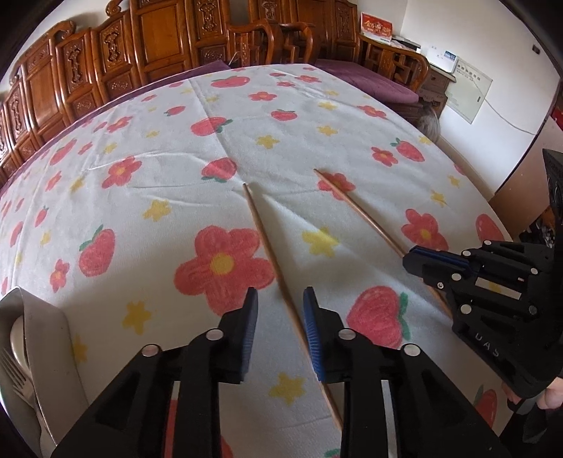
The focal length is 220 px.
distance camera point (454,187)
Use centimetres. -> 21.7 centimetres
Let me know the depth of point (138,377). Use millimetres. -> 52 millimetres
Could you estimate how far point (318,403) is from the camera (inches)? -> 4.1 inches
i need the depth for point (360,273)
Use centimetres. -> 14.9 centimetres
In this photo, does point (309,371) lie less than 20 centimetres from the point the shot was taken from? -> yes
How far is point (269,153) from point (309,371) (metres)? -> 0.199 metres
